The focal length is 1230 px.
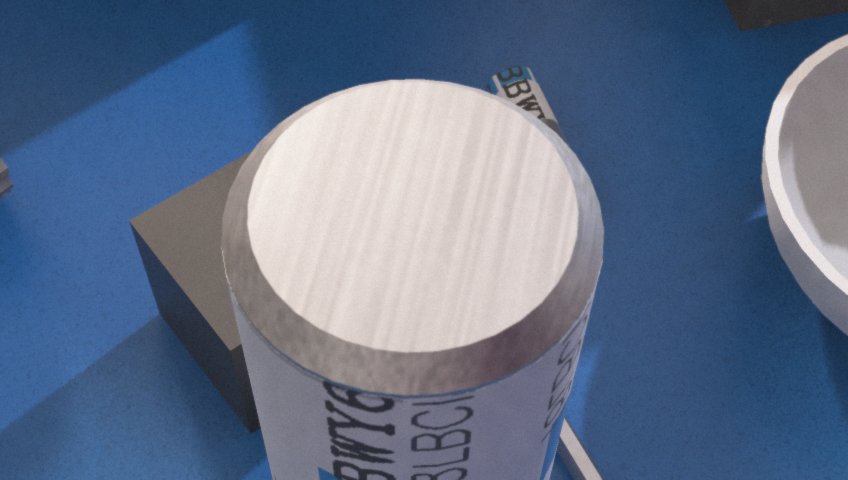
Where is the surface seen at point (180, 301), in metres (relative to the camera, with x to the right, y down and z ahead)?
(-0.055, 0.014, 0.278)

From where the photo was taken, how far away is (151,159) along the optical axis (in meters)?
0.34

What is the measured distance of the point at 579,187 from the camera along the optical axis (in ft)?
0.56

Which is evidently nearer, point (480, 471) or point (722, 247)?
point (480, 471)

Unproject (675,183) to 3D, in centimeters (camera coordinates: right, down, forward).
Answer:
(6.9, -1.6, 33.7)

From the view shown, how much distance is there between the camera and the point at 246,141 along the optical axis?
0.34m

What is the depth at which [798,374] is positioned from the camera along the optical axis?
0.30 m

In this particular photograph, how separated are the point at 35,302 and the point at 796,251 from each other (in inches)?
7.39

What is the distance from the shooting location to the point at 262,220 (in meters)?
0.17

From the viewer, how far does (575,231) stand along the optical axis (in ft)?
0.54

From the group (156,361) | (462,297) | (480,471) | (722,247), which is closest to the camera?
(462,297)

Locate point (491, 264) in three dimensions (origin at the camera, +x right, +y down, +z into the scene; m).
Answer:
(0.009, 0.003, 0.162)

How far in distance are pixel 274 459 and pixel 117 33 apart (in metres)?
0.20

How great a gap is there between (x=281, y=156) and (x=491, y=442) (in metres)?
0.05

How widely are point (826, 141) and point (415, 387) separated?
20.6 cm

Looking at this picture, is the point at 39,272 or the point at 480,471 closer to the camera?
the point at 480,471

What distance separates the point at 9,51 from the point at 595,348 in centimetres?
19.2

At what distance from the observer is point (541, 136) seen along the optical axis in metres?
0.17

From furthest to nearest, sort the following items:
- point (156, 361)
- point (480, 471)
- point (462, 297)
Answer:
point (156, 361), point (480, 471), point (462, 297)

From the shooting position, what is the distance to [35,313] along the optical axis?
312 mm

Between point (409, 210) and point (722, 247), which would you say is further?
point (722, 247)

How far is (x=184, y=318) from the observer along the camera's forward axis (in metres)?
0.28

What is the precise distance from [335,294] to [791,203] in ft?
0.62
